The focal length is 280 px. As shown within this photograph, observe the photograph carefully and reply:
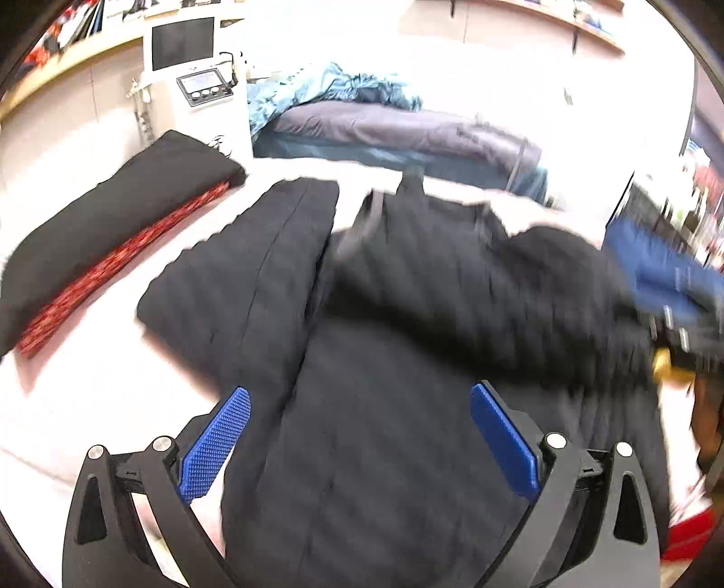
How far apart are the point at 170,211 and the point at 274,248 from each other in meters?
0.236

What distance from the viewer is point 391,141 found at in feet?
2.888

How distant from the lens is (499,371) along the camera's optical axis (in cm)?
19.8

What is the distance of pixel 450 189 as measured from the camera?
500mm

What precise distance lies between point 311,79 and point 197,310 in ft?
4.996

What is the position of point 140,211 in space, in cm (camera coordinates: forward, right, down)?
(29.5, -32.7, -13.7)

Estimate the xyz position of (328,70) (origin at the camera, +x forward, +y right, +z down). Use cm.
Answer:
(119.6, -20.1, -137.6)

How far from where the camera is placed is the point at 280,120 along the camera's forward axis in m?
1.045

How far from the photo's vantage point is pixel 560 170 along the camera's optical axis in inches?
41.75

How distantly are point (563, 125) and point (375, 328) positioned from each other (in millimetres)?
1530

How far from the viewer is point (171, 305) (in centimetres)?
20.9

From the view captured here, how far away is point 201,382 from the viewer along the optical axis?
0.201 meters

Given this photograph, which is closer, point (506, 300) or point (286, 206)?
point (506, 300)

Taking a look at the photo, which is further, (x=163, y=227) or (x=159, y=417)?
(x=163, y=227)

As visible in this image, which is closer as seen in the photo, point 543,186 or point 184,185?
point 184,185

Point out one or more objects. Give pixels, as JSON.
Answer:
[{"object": "black quilted jacket", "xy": [407, 362]}, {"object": "folded black-and-red garment", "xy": [104, 253]}, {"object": "white desk", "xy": [91, 398]}]

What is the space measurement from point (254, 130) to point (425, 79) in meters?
1.002

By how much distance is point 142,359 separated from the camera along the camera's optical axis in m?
0.206
